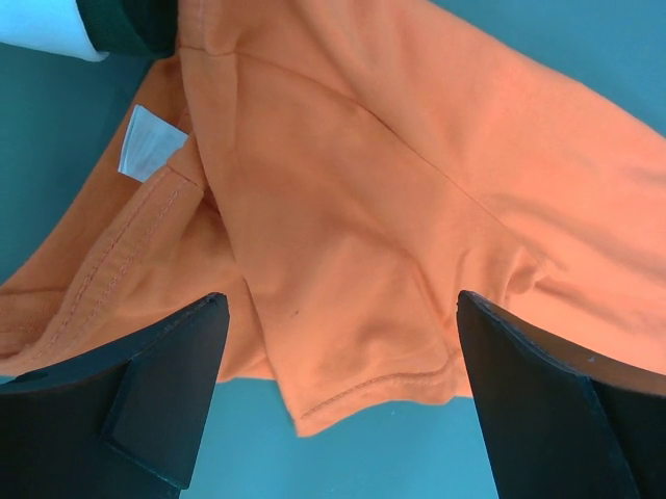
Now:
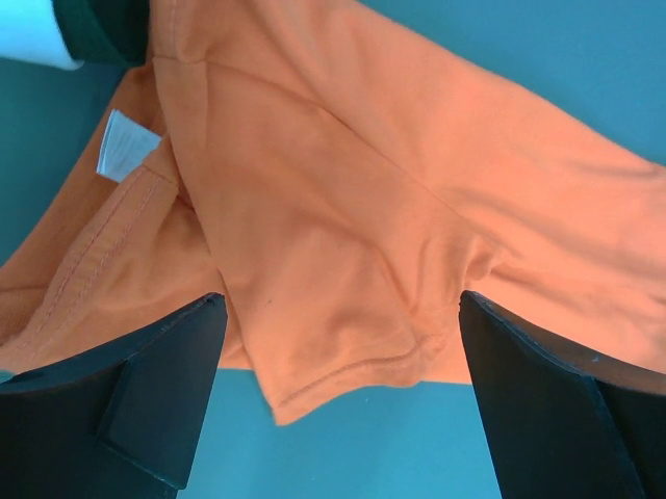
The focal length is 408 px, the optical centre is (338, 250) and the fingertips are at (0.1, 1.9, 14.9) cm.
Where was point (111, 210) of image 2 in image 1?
[133, 213]
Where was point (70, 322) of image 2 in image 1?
[87, 332]
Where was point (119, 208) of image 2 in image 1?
[141, 211]
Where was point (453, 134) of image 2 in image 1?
[501, 136]
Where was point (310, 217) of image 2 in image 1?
[343, 224]
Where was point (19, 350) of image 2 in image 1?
[34, 360]
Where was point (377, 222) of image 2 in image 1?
[413, 231]
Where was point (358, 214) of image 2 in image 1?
[394, 222]
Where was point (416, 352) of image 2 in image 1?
[449, 368]
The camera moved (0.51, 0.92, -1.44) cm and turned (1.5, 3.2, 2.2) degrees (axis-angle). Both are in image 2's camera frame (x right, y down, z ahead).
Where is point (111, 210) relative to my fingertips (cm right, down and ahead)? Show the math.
In image 1: (133, 213)
Lens distortion: small
Corrected for the turn = (133, 213) rotated by (-1.5, -3.2, -2.2) degrees = (103, 231)
Parallax in y = 231 - 210 = 21 px
Pixels from centre = 231 - 250 = -19 px
Depth = (focal length · move down - pixels from centre · move ahead) / parallax = (408 · 0.92 - (-19) · (-1.44)) / 21 = (375.36 - 27.36) / 21 = 348 / 21 = 16.6 cm
Right of the camera = (x - centre x) · depth / focal length = (111 - 338) · 16.6 / 408 = -9.2 cm
Down from the camera = (y - centre y) · depth / focal length = (210 - 250) · 16.6 / 408 = -1.6 cm
Offset = (right, down, depth) - fingertips = (-9.2, -1.6, 16.6) - (0.1, 1.9, 14.9) = (-9.3, -3.5, 1.7) cm
Would the fingertips close on that exact spot? no
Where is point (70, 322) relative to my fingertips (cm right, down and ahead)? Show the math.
In image 1: (87, 332)
Lens distortion: small
Corrected for the turn = (87, 332) rotated by (-1.5, -3.2, -2.2) degrees = (57, 357)
Parallax in y = 357 - 322 = 35 px
Pixels from centre = 357 - 250 = 107 px
Depth = (focal length · move down - pixels from centre · move ahead) / parallax = (408 · 0.92 - 107 · (-1.44)) / 35 = (375.36 - (-154.08)) / 35 = 529.44 / 35 = 15.1 cm
Right of the camera ≈ -10.1 cm
Down from the camera ≈ 2.7 cm
Offset = (right, down, depth) - fingertips = (-10.1, 2.7, 15.1) - (0.1, 1.9, 14.9) = (-10.2, 0.8, 0.2) cm
Would the fingertips close on that exact spot? no
